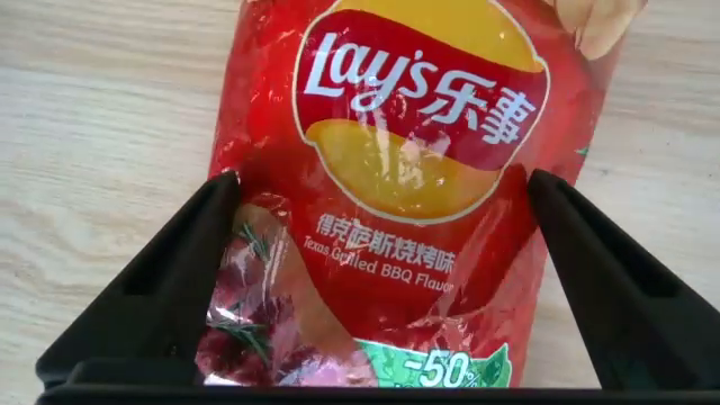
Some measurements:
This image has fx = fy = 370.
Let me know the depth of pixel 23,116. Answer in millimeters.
200 mm or so.

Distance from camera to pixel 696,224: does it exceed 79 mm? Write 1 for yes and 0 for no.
1

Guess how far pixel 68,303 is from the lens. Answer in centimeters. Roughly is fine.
That's 18 cm.

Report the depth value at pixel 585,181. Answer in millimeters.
Roughly 174 mm from the viewpoint.

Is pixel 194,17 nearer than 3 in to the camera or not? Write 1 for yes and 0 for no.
0

